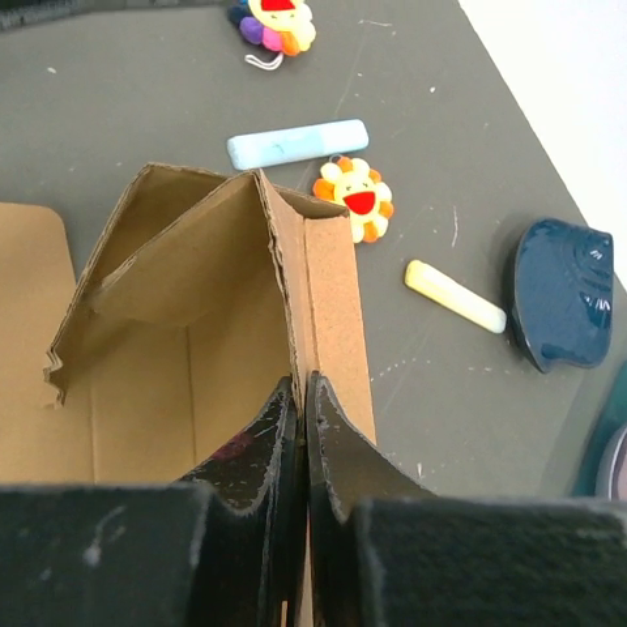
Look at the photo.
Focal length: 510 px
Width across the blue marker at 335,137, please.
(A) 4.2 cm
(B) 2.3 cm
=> B
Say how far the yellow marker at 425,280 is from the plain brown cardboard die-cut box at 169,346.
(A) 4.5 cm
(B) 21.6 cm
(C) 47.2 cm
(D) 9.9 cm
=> B
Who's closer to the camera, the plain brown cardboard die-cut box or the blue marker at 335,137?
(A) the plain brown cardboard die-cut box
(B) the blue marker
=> A
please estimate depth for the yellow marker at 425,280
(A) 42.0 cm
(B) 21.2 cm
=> A
